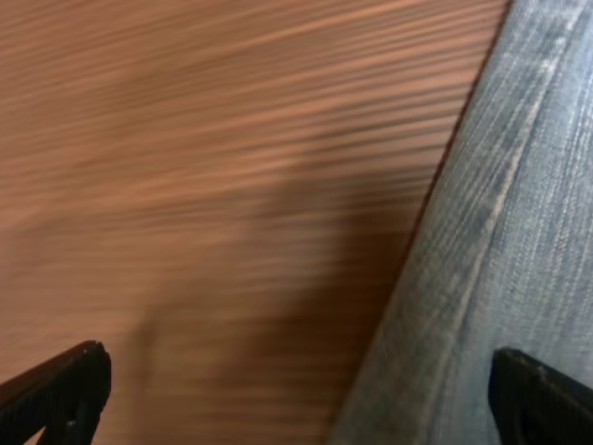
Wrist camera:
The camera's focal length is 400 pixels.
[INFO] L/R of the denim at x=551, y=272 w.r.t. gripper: right
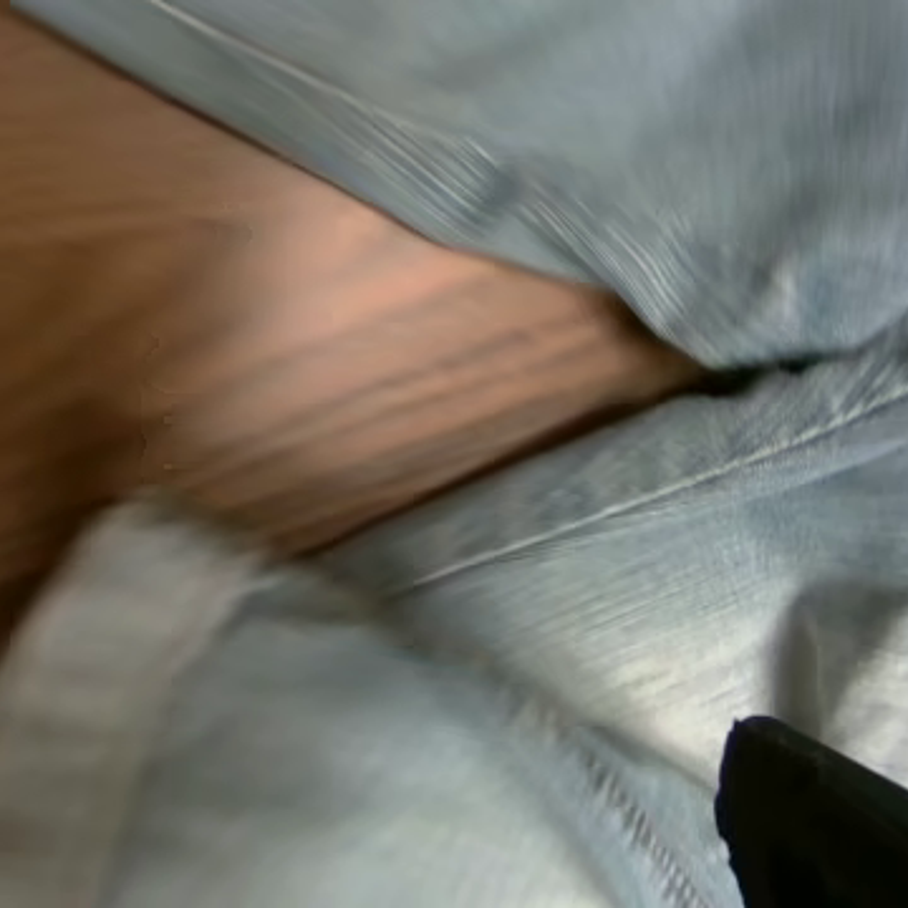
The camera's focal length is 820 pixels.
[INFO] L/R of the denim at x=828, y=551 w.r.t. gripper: right
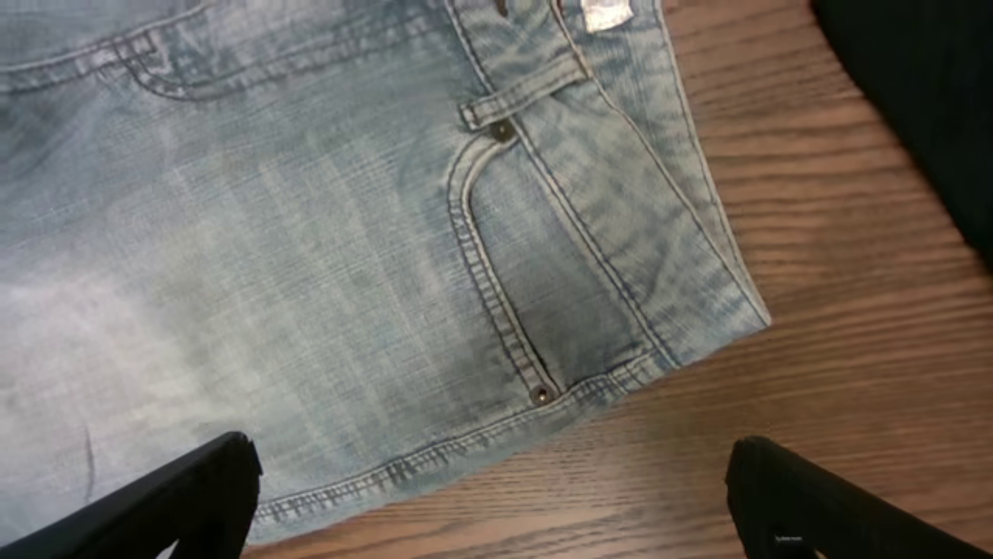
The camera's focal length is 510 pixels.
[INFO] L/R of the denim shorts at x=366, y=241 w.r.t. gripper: left
